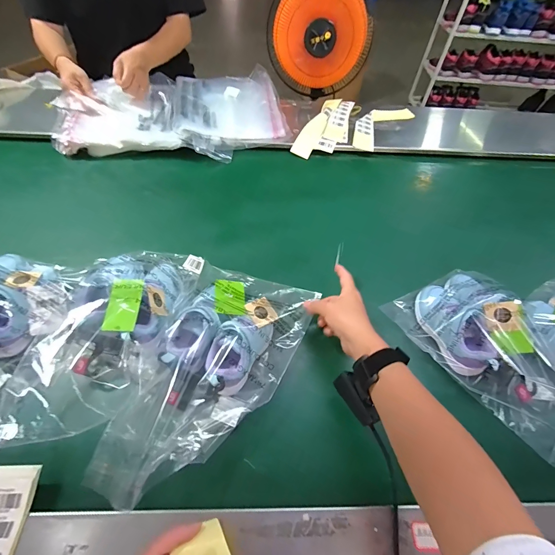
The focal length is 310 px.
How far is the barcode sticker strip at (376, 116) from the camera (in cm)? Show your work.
Endpoints: (356, 149), (405, 108)
Real span ≈ 18.6 cm
Span in pixels = √((405 - 356)² + (149 - 108)²) = 64 px
Distance = focal length · real span / span in pixels = 310 · 18.6 / 64 = 90.1 cm
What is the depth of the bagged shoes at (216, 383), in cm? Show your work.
Endpoints: (194, 256), (116, 510)
Real span ≈ 38.0 cm
Span in pixels = √((194 - 116)² + (510 - 256)²) = 266 px
Distance = focal length · real span / span in pixels = 310 · 38.0 / 266 = 44.3 cm
